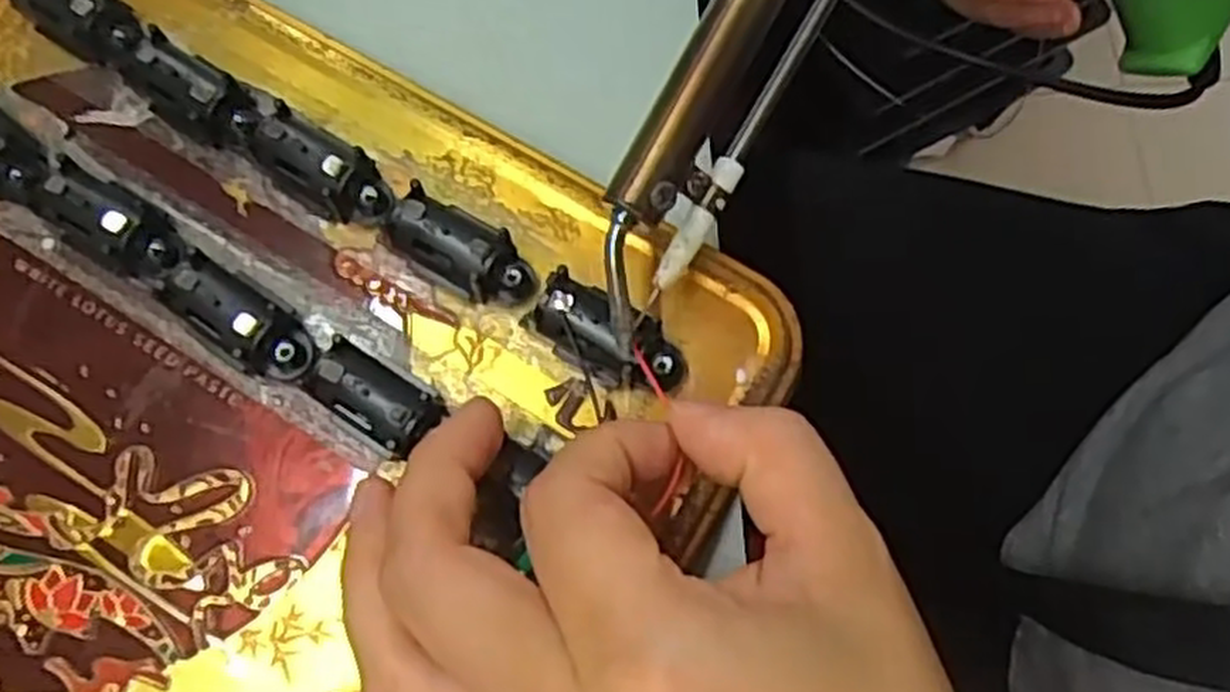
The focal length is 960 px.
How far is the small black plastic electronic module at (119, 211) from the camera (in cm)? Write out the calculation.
Endpoints: (44, 180), (177, 264)
Physical size ~ 3.6 cm
Size in the image = sqrt((177 - 44)**2 + (264 - 180)**2) = 157 px
Depth = focal length * physical size / size in the image = 960 * 3.6 / 157 = 22.0 cm
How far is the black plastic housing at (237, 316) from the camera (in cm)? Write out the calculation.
Endpoints: (175, 267), (307, 373)
Physical size ~ 3.8 cm
Size in the image = sqrt((307 - 175)**2 + (373 - 267)**2) = 169 px
Depth = focal length * physical size / size in the image = 960 * 3.8 / 169 = 21.6 cm
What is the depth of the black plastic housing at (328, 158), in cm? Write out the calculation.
Endpoints: (254, 128), (391, 209)
Physical size ~ 3.7 cm
Size in the image = sqrt((391 - 254)**2 + (209 - 128)**2) = 159 px
Depth = focal length * physical size / size in the image = 960 * 3.7 / 159 = 22.3 cm
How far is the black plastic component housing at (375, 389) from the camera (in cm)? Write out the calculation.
Endpoints: (318, 357), (426, 433)
Physical size ~ 2.9 cm
Size in the image = sqrt((426 - 318)**2 + (433 - 357)**2) = 132 px
Depth = focal length * physical size / size in the image = 960 * 2.9 / 132 = 21.1 cm
